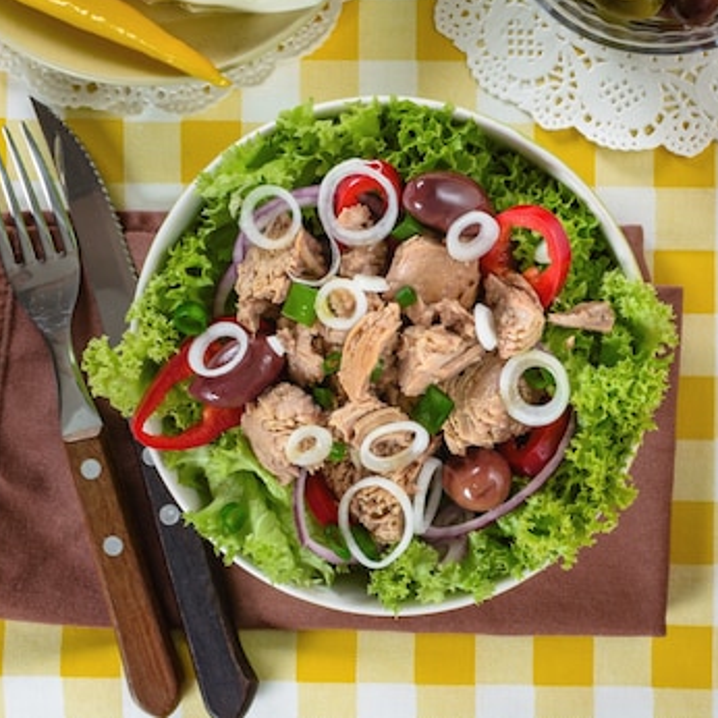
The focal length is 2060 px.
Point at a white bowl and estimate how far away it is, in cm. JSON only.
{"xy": [185, 218], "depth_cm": 67.5}
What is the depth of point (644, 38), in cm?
67.9
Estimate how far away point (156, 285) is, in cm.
66.4
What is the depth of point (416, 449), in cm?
65.5
